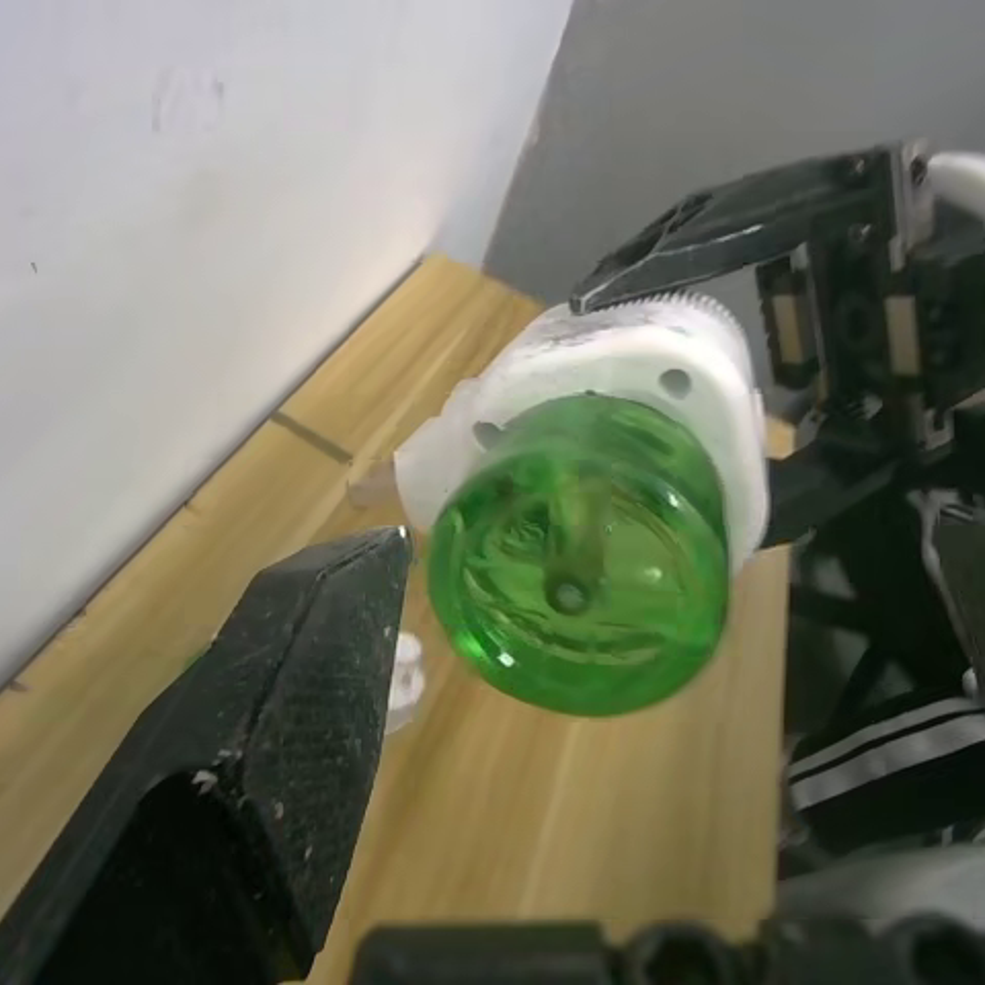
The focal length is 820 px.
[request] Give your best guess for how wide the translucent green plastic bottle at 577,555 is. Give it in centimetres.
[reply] ~4.4 centimetres.
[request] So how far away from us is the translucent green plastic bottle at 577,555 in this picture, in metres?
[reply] ~0.117 metres.
